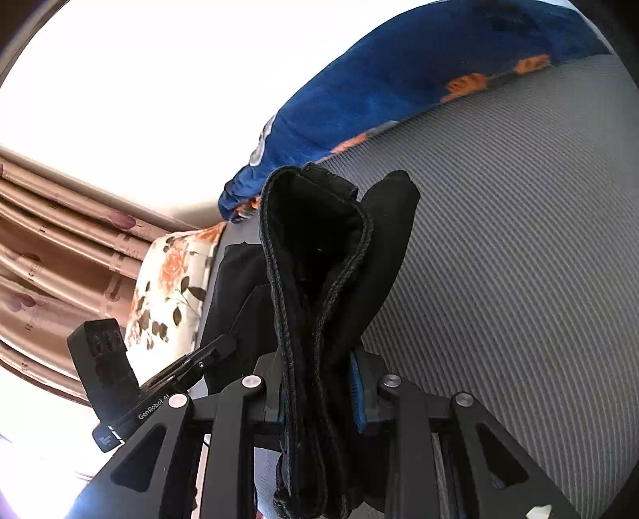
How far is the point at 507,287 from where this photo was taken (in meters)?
0.142

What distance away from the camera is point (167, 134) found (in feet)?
1.516

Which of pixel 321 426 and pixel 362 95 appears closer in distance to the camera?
pixel 321 426

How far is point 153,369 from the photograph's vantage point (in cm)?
60.4

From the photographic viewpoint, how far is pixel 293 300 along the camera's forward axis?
0.310 ft

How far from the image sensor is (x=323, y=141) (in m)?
0.320

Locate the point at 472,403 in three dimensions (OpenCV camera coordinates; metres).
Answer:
(0.051, 0.044, 0.062)

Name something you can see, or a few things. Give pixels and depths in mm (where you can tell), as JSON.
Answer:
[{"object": "pants", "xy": [316, 259]}, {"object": "bed", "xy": [518, 240], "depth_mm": 141}, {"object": "floral pillow", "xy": [171, 279], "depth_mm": 665}]

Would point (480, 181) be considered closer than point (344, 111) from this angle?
Yes

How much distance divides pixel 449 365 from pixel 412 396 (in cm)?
11.6

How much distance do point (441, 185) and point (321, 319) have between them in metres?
0.193

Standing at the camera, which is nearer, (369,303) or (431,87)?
(369,303)

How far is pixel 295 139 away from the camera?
0.331 meters

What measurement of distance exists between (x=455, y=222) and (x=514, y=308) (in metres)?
0.091

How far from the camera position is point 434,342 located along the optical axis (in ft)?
0.570

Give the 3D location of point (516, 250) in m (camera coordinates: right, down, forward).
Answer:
(0.149, -0.016, 0.142)

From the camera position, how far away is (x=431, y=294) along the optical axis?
19.1 cm

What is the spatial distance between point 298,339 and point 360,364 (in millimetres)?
26
